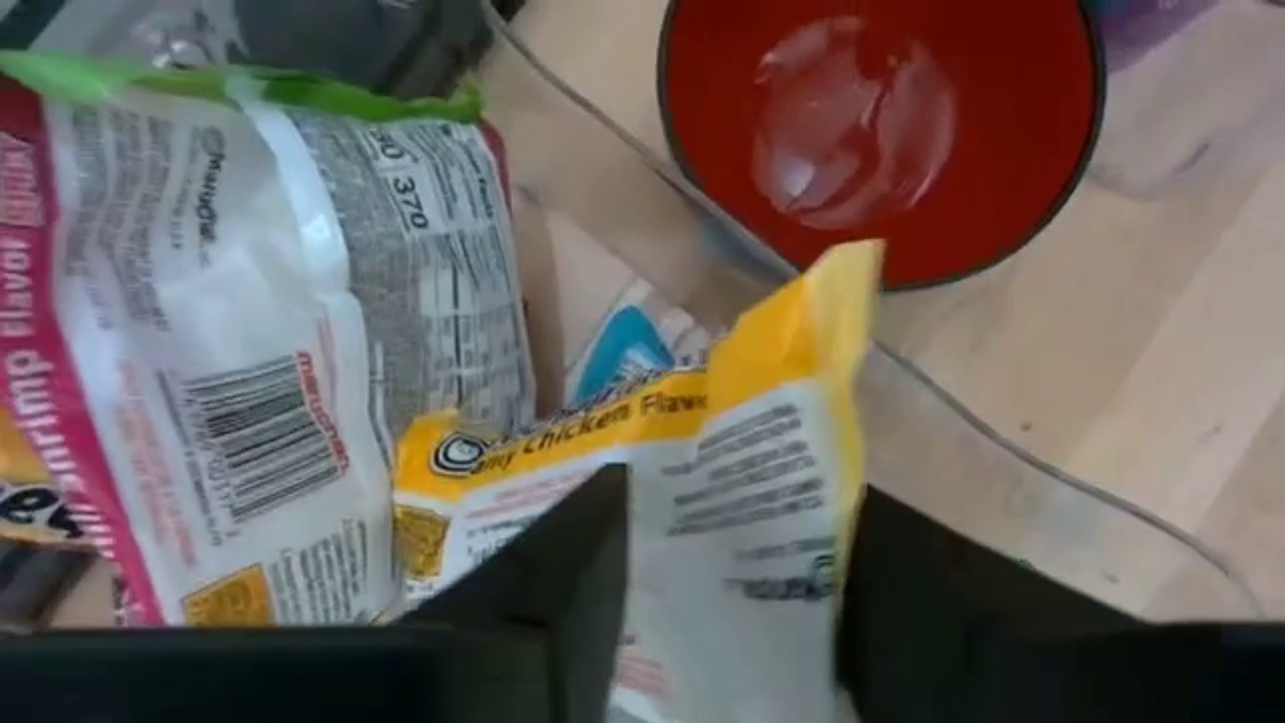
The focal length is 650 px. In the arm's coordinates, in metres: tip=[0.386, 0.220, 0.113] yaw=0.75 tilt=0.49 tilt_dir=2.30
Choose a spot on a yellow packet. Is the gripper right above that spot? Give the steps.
Yellow packet: at (691, 511)
Spot straight below the gripper: (707, 481)
Offset right in the image ≈ -0.003 m
Offset up in the image ≈ -0.004 m
Image right, in the arm's axes = (cos(yaw), sin(yaw)) = (cos(0.75), sin(0.75)) = (0.732, 0.682)
Image up, in the arm's axes = (-sin(yaw), cos(yaw)) = (-0.682, 0.732)
Move = offset right * image right + offset up * image up = -0.003 * (0.732, 0.682) + (-0.004) * (-0.682, 0.732) = (0.001, -0.005) m
Target = tip + move = (0.386, 0.220) + (0.001, -0.005) = (0.387, 0.215) m
Length of the move = sqrt(0.001^2 + (-0.005)^2) = 0.005 m
Lined up (within 0.02 m)? 0.005 < 0.02, so yes
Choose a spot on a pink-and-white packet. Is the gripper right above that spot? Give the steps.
Pink-and-white packet: at (221, 362)
Spot straight below the gripper: (707, 481)
Offset right in the image ≈ -0.091 m
Offset up in the image ≈ 0.022 m
Image right, in the arm's axes = (cos(yaw), sin(yaw)) = (cos(0.75), sin(0.75)) = (0.732, 0.682)
Image up, in the arm's axes = (-sin(yaw), cos(yaw)) = (-0.682, 0.732)
Move = offset right * image right + offset up * image up = -0.091 * (0.732, 0.682) + 0.022 * (-0.682, 0.732) = (-0.082, -0.046) m
Target = tip + move = (0.386, 0.220) + (-0.082, -0.046) = (0.304, 0.174) m
Length of the move = sqrt((-0.082)^2 + (-0.046)^2) = 0.094 m
Lined up (within 0.02 m)? 0.094 >= 0.02, so no
